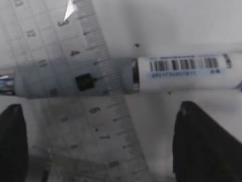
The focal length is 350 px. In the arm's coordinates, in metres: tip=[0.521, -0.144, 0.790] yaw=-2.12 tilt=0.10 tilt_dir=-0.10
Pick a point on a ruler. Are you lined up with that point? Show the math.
Ruler: at (65, 60)
Spot straight below the gripper: (98, 113)
Gap right in the image ≈ -0.010 m
Gap up in the image ≈ 0.021 m
Image right, in the arm's axes = (cos(yaw), sin(yaw)) = (cos(-2.12), sin(-2.12)) = (-0.522, -0.853)
Image up, in the arm's axes = (-sin(yaw), cos(yaw)) = (0.853, -0.522)
Move = gap right · image right + gap up · image up = -0.010 · (-0.522, -0.853) + 0.021 · (0.853, -0.522) = (0.023, -0.002) m
Target = tip + move = (0.521, -0.144) + (0.023, -0.002) = (0.544, -0.146) m
Distance to move = √(0.023² + (-0.002)²) = 0.023 m
Lined up (within 0.02 m)? 0.023 ≥ 0.02, so no
